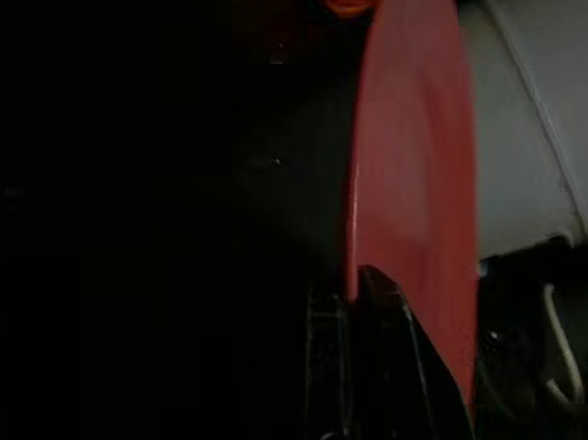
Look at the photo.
Operator: How much more depth does the plate at pixel (417, 188) have than the spot at pixel (321, 370)? (in meters) Reply in plain English.
Robot: With the spot at pixel (321, 370) set to zero depth, the plate at pixel (417, 188) sits at 0.126 metres.
Operator: How much more depth does the spot at pixel (574, 65) have than the spot at pixel (451, 108)? (in meters) Reply in plain English.
Robot: With the spot at pixel (451, 108) set to zero depth, the spot at pixel (574, 65) sits at 0.079 metres.
Operator: How much more depth does the spot at pixel (569, 98) have than the spot at pixel (444, 58)? (in meters) Reply in plain English.
Robot: With the spot at pixel (444, 58) set to zero depth, the spot at pixel (569, 98) sits at 0.100 metres.
Operator: Guess how far the spot at pixel (432, 183) is from the lens. (in meters) Reply in plain English.
Robot: Relative to the camera, the spot at pixel (432, 183) sits at a depth of 0.216 metres.
Operator: distance from camera to the spot at pixel (437, 172)? (in meters) Reply in plain English.
Robot: In this image, the depth of the spot at pixel (437, 172) is roughly 0.220 metres.
Operator: In three-dimensional space, how far apart are the plate at pixel (417, 188) and the spot at pixel (432, 183)? (in meters) Reply in plain English.
Robot: Taking depth into account, the plate at pixel (417, 188) and the spot at pixel (432, 183) are 0.022 metres apart.
Operator: In the actual world, the spot at pixel (451, 108) is how far from the spot at pixel (437, 172)? (in meters) Reply in plain English.
Robot: The distance of the spot at pixel (451, 108) from the spot at pixel (437, 172) is about 0.032 metres.
